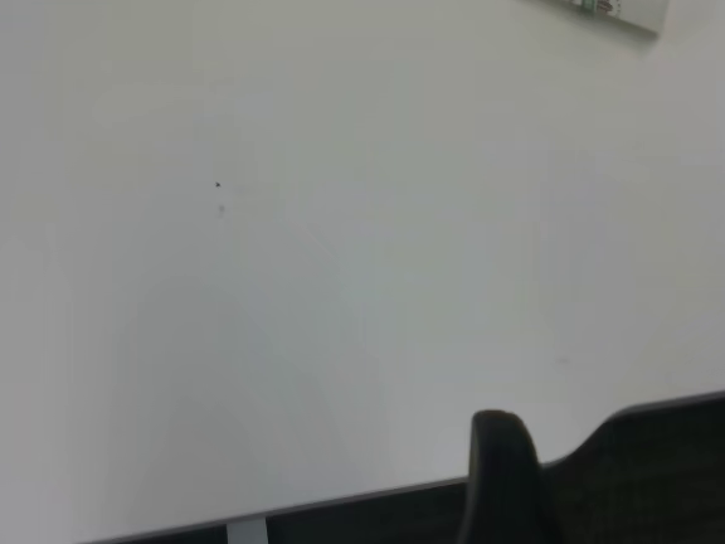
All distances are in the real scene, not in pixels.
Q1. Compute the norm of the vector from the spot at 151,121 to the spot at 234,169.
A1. 7.9 cm

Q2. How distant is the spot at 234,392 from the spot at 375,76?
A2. 27.7 cm

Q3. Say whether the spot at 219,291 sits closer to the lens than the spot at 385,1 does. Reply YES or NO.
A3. YES

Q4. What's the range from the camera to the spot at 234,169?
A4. 57.4 cm

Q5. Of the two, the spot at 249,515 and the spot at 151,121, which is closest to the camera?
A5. The spot at 249,515

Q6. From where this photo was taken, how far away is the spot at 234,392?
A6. 49.4 cm

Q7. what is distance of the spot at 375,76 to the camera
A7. 61.3 cm

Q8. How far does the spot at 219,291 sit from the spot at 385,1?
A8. 29.1 cm

